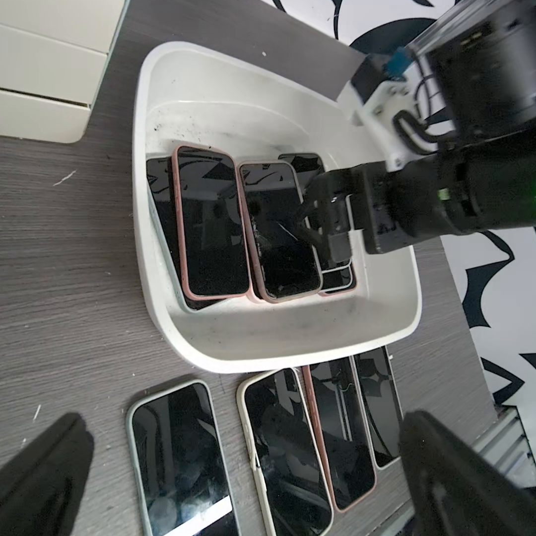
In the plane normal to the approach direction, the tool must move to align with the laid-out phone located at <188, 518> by 3.9 centimetres to the left and 21.2 centimetres down.
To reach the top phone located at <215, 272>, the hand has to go left.
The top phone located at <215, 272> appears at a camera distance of 32.3 centimetres.
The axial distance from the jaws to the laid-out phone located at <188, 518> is 8.1 centimetres.
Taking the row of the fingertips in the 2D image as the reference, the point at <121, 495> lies below it.
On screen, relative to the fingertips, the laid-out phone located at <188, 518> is lower.
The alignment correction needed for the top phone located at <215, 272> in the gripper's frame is 2.2 centimetres to the left and 8.0 centimetres down.
